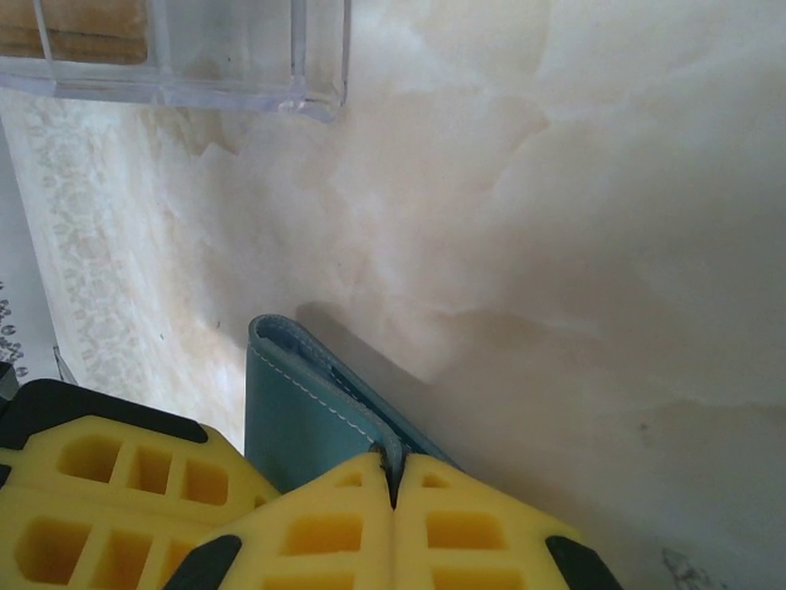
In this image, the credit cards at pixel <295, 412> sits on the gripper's left.
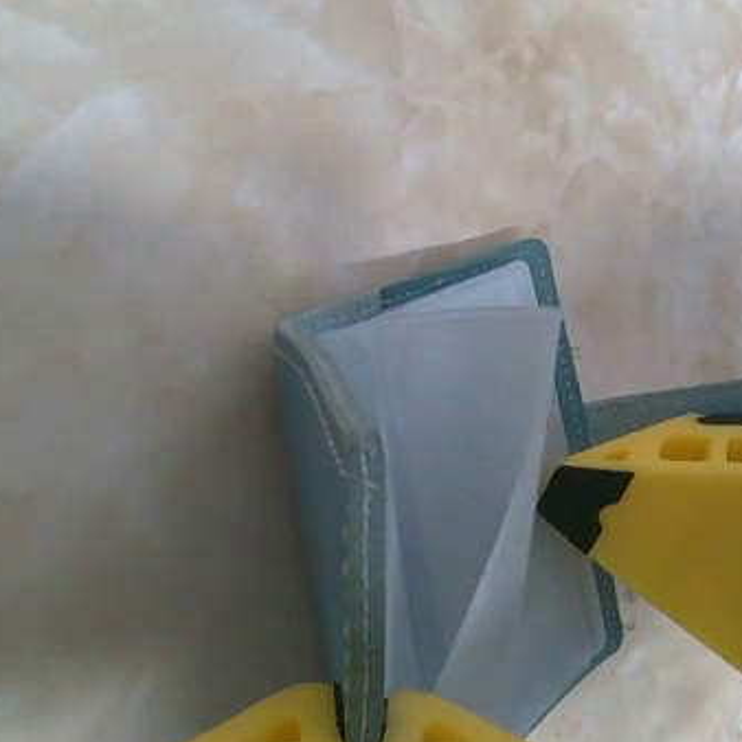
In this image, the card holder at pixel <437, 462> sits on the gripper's right.
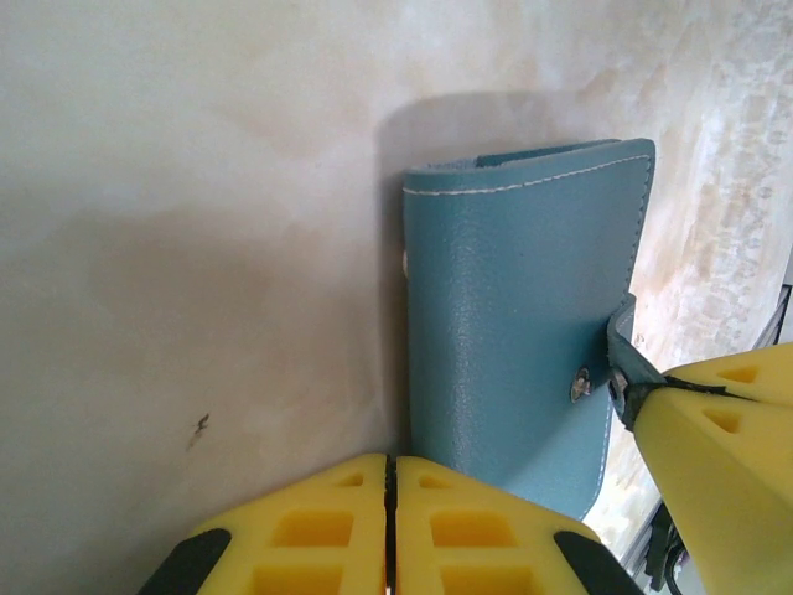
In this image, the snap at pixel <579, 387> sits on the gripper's right.
